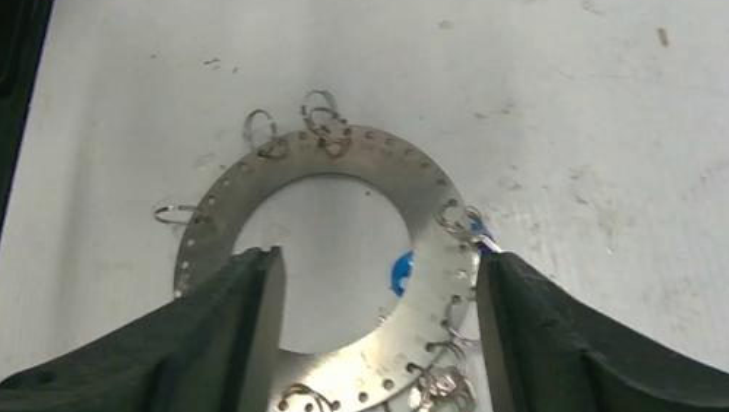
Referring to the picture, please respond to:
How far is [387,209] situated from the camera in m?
0.297

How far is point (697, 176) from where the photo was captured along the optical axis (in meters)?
0.276

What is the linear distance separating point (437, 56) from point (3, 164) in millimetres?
241

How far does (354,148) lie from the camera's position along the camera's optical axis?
312mm

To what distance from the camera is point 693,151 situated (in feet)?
0.920

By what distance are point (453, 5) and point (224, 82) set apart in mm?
131

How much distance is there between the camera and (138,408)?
71 mm

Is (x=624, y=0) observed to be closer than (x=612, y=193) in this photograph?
No

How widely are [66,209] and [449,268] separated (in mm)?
199

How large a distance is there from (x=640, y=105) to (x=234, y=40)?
8.61 inches

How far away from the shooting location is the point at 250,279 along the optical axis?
123 mm

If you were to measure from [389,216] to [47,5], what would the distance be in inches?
10.55

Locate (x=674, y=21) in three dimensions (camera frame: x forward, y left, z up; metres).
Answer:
(0.310, -0.157, 0.093)

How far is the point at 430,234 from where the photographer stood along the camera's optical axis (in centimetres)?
28.7

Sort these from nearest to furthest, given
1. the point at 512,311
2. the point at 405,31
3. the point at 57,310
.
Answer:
the point at 512,311 → the point at 57,310 → the point at 405,31

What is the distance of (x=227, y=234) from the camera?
12.06 inches

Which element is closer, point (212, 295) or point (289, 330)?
point (212, 295)

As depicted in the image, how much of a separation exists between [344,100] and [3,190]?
0.615ft

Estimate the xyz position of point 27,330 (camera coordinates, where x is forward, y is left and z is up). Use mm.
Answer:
(306, 159, -59)

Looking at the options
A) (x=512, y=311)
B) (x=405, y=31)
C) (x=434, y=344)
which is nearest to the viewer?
(x=512, y=311)

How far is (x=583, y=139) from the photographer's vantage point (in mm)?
293

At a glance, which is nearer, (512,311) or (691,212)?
(512,311)

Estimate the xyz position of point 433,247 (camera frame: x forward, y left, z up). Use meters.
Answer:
(0.284, -0.031, -0.018)
